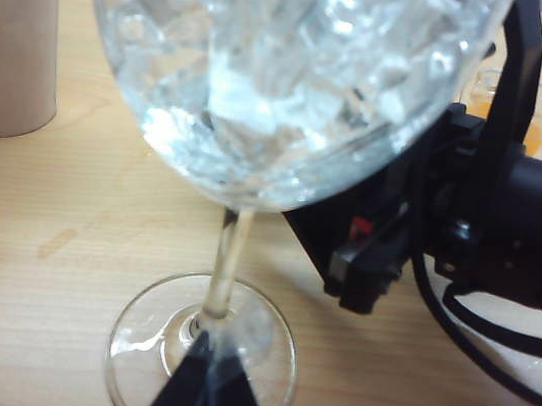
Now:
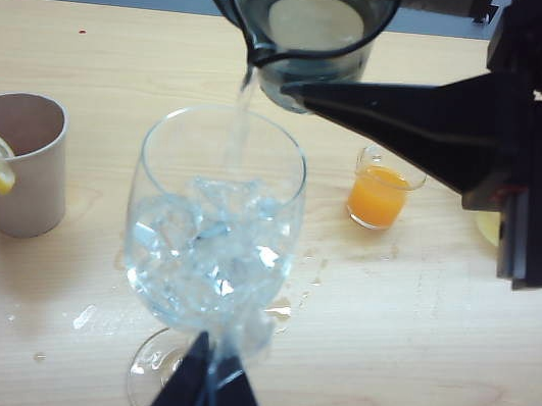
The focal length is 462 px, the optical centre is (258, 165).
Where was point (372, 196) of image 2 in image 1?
hidden
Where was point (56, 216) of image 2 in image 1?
[42, 116]
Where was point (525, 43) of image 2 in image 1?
out of view
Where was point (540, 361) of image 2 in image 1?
out of view
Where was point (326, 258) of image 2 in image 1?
hidden
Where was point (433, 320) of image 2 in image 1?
out of view
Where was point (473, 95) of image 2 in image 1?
moved
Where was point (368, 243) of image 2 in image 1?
hidden
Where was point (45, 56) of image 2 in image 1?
out of view
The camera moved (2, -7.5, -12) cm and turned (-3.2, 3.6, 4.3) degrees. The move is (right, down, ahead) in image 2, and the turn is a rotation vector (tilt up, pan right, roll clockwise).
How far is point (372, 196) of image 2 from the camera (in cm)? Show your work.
Same point in image 1: hidden, so can't triangulate
Depth by eye ≈ 41.9 cm
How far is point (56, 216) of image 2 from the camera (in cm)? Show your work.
Same point in image 1: (42, 116)
Lens distortion: small
With the camera's turn undone = (42, 116) rotated by (3.2, -3.6, -4.3) degrees = (0, 106)
Parallax in y = 106 − 216 = -110 px
Pixels from centre = 106 − 165 = -59 px
Depth = (focal length × move down − pixels from centre × move ahead) ÷ parallax = (462 × (-7.5) − (-59) × (-12)) ÷ (-110) = (-3465 − 708) ÷ (-110) = -4173 ÷ (-110) = 37.9 cm
